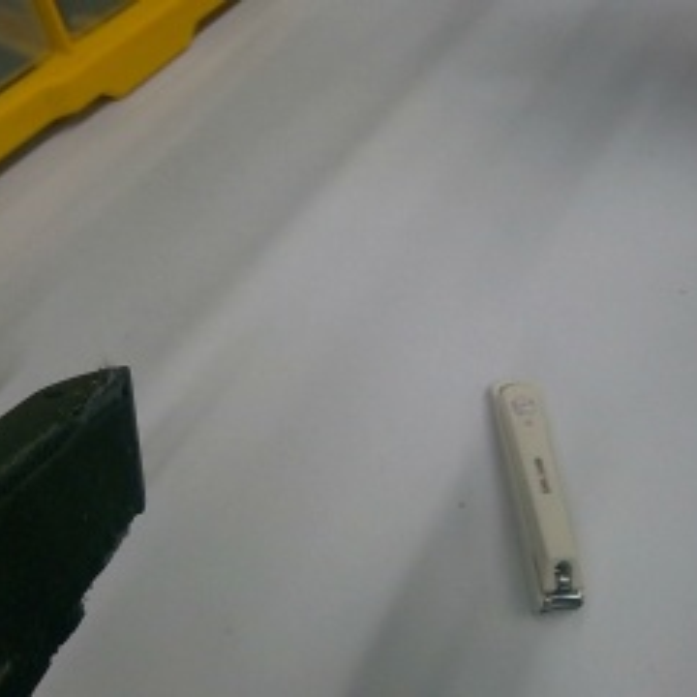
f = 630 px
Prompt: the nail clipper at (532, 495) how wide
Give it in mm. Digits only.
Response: 13

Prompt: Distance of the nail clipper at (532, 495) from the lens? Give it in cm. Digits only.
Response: 17.8

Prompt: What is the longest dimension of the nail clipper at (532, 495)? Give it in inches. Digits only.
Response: 2.7

